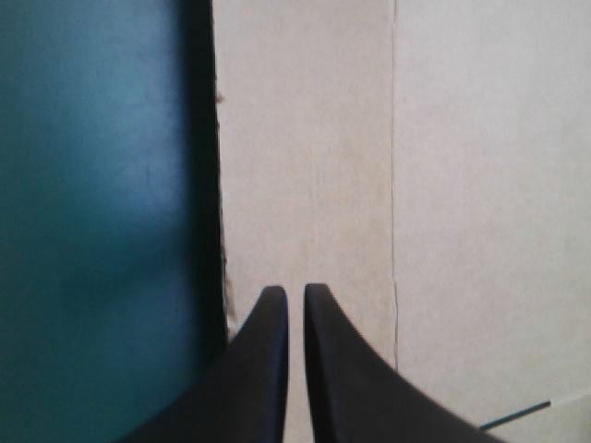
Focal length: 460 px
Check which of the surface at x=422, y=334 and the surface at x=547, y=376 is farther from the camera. the surface at x=547, y=376
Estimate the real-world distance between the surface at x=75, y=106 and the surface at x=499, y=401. roughly 269 millimetres
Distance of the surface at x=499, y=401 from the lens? roughly 268 millimetres
